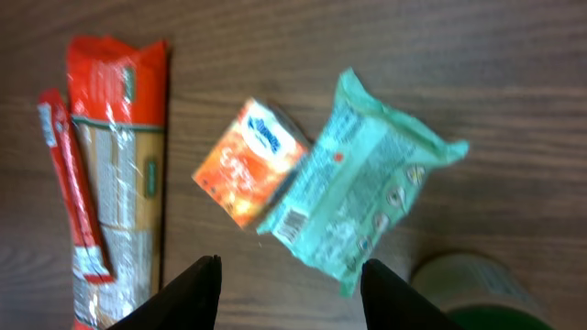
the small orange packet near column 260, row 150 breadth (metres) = 0.051
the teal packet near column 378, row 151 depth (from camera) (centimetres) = 17.0
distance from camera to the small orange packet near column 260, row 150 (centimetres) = 19.0
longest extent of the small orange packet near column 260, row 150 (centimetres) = 7.6
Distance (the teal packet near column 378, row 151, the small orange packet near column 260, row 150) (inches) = 2.9
